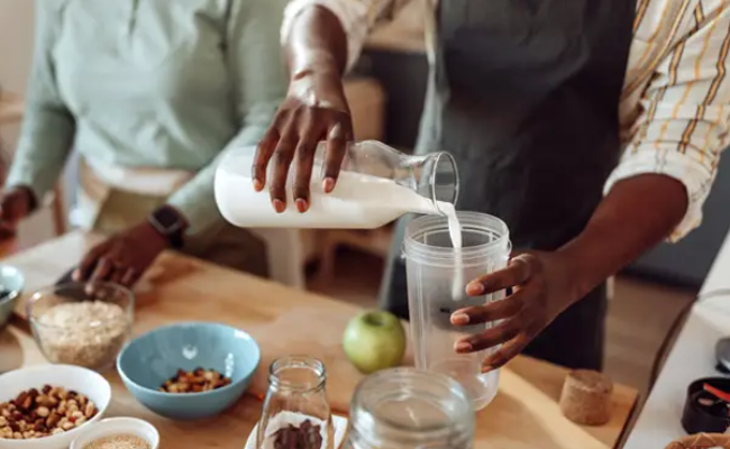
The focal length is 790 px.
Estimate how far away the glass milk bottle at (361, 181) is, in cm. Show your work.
Opposite edges: (213, 184), (457, 184)
True size ≈ 29.0 cm
Apparent size = 457 - 213 = 244 px
Distance = focal length · true size / apparent size = 790 · 29.0 / 244 = 93.9 cm
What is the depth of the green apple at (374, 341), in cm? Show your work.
Opposite edges: (342, 341), (406, 341)
True size ≈ 9.1 cm
Apparent size = 406 - 342 = 64 px
Distance = focal length · true size / apparent size = 790 · 9.1 / 64 = 112.3 cm
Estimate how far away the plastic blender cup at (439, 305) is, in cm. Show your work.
Opposite edges: (495, 216), (476, 410)
True size ≈ 23.7 cm
Apparent size = √((495 - 476)² + (410 - 216)²) = 195 px
Distance = focal length · true size / apparent size = 790 · 23.7 / 195 = 96.0 cm
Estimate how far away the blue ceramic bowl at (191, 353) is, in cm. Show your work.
Opposite edges: (116, 362), (259, 362)
True size ≈ 20.4 cm
Apparent size = 259 - 116 = 143 px
Distance = focal length · true size / apparent size = 790 · 20.4 / 143 = 112.7 cm
